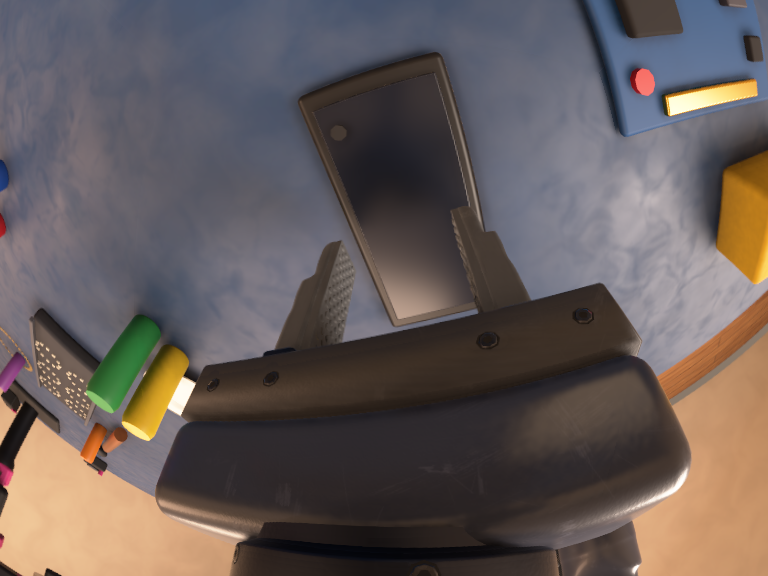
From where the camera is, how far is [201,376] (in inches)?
3.18

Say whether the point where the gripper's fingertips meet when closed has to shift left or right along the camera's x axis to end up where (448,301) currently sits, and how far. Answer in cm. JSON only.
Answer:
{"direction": "right", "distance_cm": 3.3}

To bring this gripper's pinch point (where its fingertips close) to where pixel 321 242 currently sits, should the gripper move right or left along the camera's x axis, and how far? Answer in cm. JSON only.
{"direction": "left", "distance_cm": 4.6}

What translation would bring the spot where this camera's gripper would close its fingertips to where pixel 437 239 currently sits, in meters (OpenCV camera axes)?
(0.022, -0.005, 0.022)

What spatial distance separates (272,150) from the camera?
0.16 m

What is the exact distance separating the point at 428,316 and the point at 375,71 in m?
0.15

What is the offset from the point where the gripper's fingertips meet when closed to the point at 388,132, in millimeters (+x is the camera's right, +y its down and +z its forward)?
(-6, -52, -13)

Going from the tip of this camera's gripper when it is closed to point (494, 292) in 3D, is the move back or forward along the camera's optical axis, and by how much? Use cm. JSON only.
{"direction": "back", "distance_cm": 6.6}

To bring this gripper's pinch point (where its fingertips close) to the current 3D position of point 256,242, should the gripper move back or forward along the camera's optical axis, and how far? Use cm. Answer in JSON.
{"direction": "forward", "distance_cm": 3.7}

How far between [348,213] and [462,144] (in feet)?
0.23

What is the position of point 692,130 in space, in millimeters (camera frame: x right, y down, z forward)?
(209, -107, 123)

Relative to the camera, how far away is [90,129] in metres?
0.13

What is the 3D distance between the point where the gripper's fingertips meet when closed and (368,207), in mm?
28

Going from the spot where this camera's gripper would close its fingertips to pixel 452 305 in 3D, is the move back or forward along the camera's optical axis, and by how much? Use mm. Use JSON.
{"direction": "forward", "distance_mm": 50}

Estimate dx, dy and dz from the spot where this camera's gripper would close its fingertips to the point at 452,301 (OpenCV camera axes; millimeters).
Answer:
(36, 31, 48)

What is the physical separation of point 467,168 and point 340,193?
0.07 m

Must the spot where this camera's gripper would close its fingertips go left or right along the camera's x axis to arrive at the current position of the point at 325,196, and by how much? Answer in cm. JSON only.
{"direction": "left", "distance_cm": 4.1}

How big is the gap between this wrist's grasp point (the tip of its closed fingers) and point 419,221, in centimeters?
2.3

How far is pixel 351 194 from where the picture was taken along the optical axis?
0.530 ft

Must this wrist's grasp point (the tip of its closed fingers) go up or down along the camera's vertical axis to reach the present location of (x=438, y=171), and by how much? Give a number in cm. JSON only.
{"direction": "up", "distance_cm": 3.6}
